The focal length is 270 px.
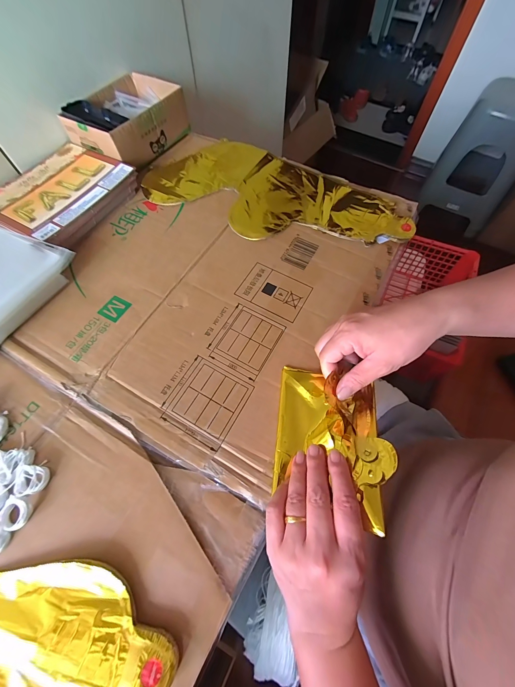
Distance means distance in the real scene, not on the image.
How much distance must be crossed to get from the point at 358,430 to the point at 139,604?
0.243 meters

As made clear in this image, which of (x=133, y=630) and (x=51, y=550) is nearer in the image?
(x=133, y=630)

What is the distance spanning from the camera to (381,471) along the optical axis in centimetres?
23.3

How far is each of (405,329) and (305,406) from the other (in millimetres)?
126

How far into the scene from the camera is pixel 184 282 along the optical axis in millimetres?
380

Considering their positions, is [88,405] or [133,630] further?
[88,405]

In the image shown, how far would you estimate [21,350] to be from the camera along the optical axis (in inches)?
13.55

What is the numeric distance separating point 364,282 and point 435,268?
2.024 ft

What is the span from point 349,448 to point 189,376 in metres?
0.190

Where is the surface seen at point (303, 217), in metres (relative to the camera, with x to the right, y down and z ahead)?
(0.072, -0.199, 0.435)

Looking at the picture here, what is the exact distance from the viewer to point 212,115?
43.35 inches

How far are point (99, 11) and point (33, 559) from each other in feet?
2.788

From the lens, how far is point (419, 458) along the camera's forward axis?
1.158 feet

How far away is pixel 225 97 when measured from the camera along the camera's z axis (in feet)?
3.473

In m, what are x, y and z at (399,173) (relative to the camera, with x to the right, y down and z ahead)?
(0.937, -1.116, 1.803)

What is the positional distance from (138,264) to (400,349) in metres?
0.359

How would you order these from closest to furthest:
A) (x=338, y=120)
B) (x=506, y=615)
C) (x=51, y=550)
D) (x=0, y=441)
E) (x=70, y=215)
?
(x=506, y=615), (x=51, y=550), (x=0, y=441), (x=70, y=215), (x=338, y=120)

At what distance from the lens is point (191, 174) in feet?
1.598

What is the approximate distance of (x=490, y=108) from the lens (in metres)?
1.185

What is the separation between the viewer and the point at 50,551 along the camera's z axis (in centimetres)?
24.9

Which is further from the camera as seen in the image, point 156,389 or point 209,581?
point 156,389

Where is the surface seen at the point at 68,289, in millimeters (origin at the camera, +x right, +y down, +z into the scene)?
(-265, -75, 385)

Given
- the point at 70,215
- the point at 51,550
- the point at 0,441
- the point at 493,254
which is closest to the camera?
the point at 51,550
